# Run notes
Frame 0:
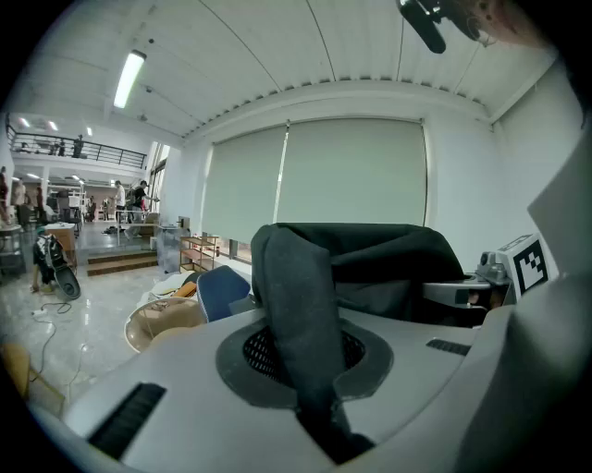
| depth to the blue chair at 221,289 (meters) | 0.76 |
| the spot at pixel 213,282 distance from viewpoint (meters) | 0.73 |
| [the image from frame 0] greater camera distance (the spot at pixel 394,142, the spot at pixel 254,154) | spot at pixel 254,154 |
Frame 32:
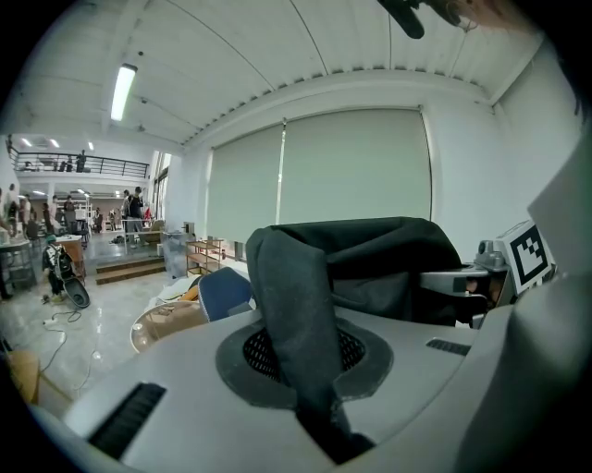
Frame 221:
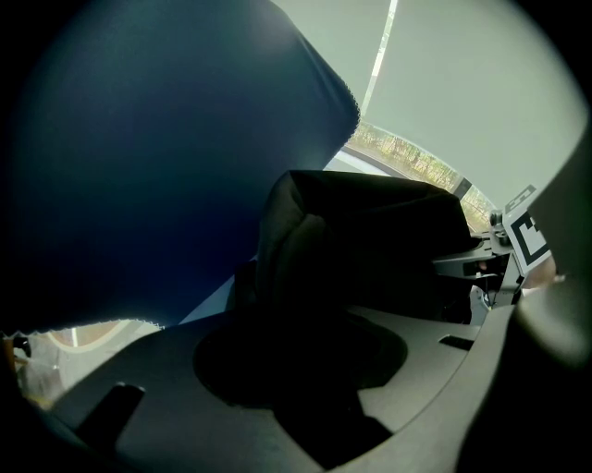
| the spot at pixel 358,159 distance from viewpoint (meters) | 1.02 |
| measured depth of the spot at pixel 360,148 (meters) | 1.04 |
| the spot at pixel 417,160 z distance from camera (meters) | 0.75 |
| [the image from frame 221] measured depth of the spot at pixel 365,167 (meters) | 0.89 |
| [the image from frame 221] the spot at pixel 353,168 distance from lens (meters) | 0.84 |
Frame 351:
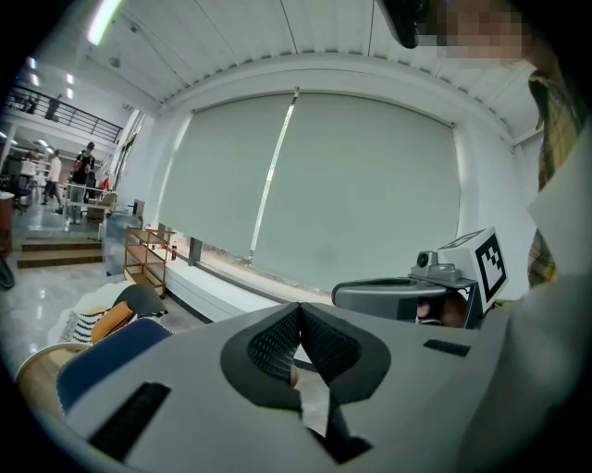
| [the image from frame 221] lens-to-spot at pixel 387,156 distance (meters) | 0.92 |
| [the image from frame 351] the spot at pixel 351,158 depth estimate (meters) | 1.03 |
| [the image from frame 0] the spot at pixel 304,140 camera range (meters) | 1.65 |
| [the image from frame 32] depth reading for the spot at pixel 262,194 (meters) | 1.91 |
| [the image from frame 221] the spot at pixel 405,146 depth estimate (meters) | 0.72 |
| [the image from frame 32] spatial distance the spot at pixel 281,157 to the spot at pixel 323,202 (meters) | 0.89 |
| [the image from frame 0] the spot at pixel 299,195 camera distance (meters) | 1.70 |
